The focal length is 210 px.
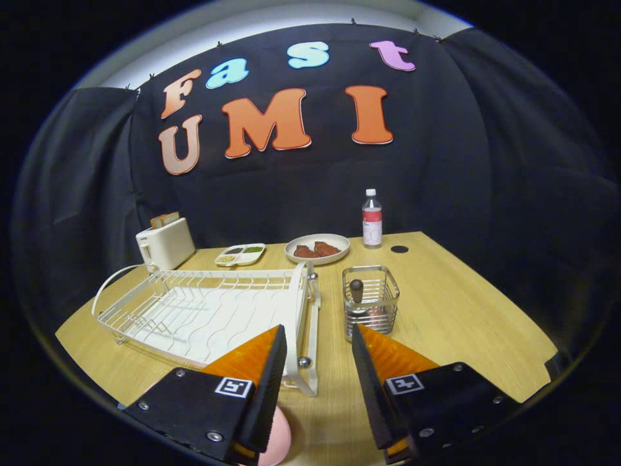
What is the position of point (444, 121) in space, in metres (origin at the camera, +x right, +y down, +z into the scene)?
(0.513, -0.509, 0.590)

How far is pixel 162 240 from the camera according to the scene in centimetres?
54.1

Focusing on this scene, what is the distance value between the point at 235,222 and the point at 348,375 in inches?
30.81

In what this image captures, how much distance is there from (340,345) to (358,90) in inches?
35.06

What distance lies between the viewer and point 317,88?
630mm

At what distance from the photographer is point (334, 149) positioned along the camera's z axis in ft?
2.322

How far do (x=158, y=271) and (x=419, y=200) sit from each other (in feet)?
2.843

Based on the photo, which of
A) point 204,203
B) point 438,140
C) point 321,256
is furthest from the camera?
point 204,203

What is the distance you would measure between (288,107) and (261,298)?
751 mm

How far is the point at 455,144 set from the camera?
2.006 ft

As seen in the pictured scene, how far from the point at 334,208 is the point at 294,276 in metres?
0.573

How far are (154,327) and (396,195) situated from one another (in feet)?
2.775

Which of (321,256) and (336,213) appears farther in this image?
(336,213)

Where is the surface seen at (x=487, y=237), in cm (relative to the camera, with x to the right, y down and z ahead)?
(77.0, 1.3, 68.7)

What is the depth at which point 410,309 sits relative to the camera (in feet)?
1.020

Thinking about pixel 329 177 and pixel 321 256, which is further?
pixel 329 177

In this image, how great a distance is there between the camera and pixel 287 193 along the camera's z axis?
78.1 centimetres

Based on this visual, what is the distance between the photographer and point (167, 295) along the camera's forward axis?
408 mm

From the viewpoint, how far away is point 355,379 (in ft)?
0.622

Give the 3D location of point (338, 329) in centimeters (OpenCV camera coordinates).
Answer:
(4.3, 17.0, 29.2)

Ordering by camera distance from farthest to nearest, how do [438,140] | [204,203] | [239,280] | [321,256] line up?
[204,203] → [438,140] → [321,256] → [239,280]

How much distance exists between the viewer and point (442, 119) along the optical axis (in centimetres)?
58.8

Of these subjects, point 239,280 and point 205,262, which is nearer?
point 239,280
